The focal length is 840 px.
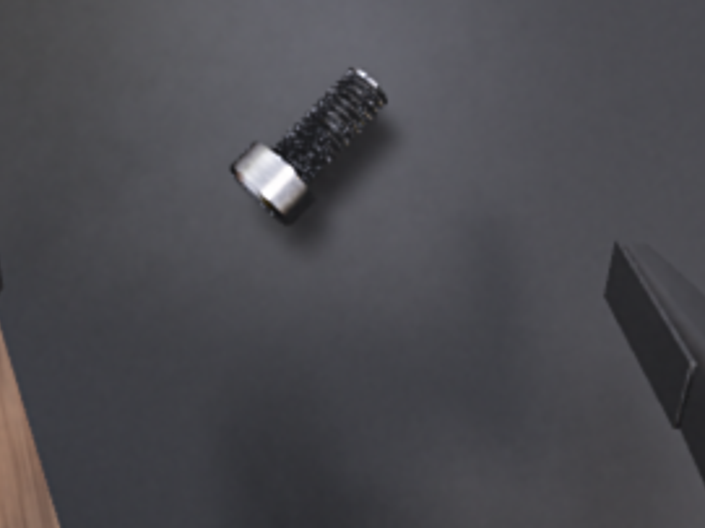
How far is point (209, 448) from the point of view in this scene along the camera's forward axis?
7.04 inches

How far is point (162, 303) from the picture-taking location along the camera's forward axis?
0.623 feet

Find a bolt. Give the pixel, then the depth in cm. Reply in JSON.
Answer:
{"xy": [308, 146], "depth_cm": 18.0}

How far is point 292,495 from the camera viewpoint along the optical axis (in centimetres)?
17.3

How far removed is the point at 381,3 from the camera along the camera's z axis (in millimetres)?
202

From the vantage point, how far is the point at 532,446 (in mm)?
167
